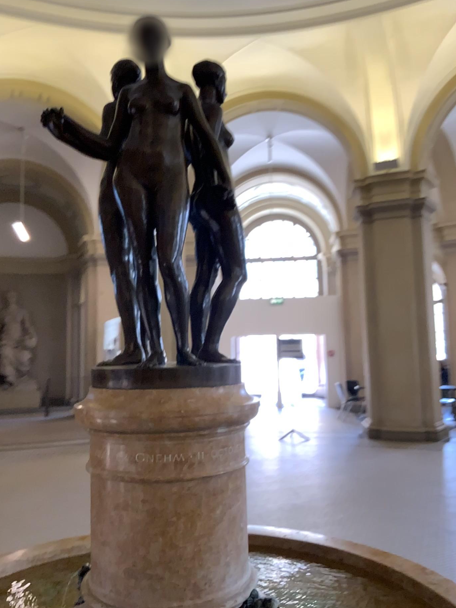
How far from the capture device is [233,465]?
4.83 ft

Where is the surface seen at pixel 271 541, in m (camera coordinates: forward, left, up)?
(2.32, -0.19, -1.02)

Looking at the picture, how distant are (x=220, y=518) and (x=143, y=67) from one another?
1.33 meters

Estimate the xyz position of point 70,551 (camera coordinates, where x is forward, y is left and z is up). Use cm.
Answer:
(224, 65, -102)

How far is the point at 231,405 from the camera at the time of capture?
55.6 inches

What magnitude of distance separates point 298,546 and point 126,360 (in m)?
1.29

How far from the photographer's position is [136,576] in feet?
4.42

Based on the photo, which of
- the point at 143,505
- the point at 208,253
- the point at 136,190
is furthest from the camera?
the point at 208,253

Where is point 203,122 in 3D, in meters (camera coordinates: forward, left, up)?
(1.57, 0.07, 0.53)

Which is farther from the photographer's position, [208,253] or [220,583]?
[208,253]

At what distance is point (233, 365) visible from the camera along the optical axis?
60.6 inches

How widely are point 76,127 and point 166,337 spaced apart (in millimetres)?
656

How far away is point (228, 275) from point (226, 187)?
0.26m

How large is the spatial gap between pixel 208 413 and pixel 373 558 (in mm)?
1126

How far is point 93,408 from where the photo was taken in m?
1.40

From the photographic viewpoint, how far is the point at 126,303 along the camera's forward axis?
1.56 m

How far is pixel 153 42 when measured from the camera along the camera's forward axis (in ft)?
4.86

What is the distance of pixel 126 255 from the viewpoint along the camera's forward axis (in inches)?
59.4

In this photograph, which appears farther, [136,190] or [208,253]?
[208,253]

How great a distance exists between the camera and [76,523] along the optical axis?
9.78 ft

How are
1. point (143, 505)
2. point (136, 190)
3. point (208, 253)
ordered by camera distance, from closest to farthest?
1. point (143, 505)
2. point (136, 190)
3. point (208, 253)

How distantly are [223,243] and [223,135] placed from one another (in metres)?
0.32

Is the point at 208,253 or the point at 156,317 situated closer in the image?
the point at 156,317
